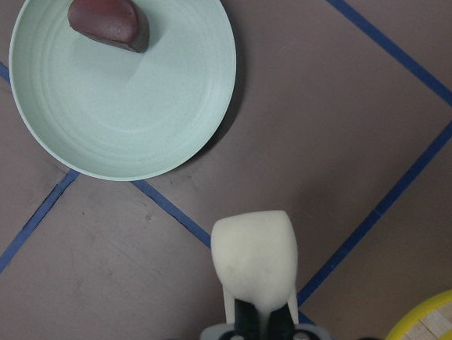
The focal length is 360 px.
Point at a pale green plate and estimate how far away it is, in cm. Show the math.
Location: (117, 113)
Endpoints: (12, 85), (233, 85)
Span in the image = 233 - 12 = 221 px
Physical span ≈ 19.5 cm
Depth = focal length × physical span / span in the image = 360 × 19.5 / 221 = 31.8 cm
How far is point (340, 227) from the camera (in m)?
0.33
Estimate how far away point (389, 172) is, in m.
0.33
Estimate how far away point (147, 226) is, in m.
0.34
